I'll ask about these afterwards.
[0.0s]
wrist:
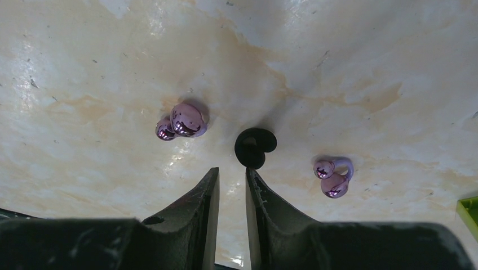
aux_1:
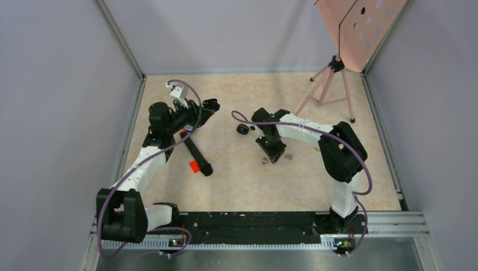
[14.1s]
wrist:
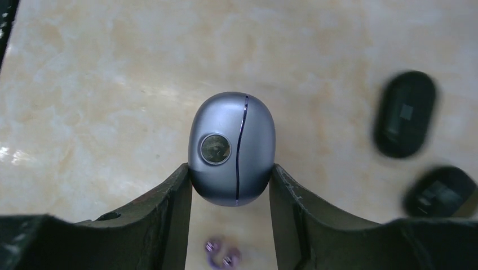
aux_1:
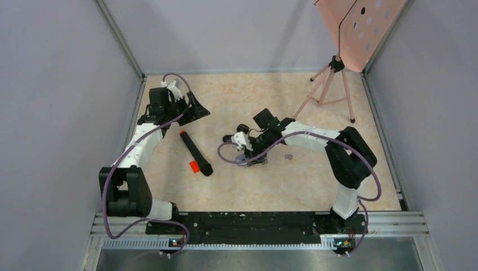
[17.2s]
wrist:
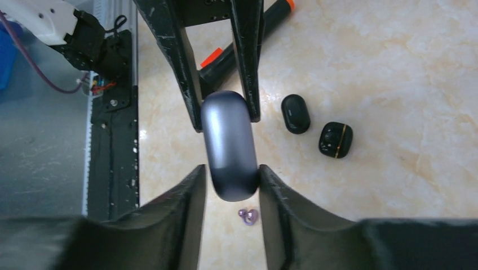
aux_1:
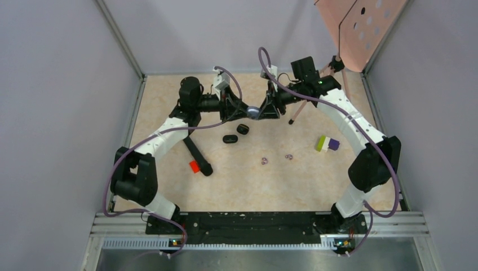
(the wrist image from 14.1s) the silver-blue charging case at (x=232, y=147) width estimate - 0.046m
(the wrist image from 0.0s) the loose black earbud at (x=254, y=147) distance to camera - 0.148m
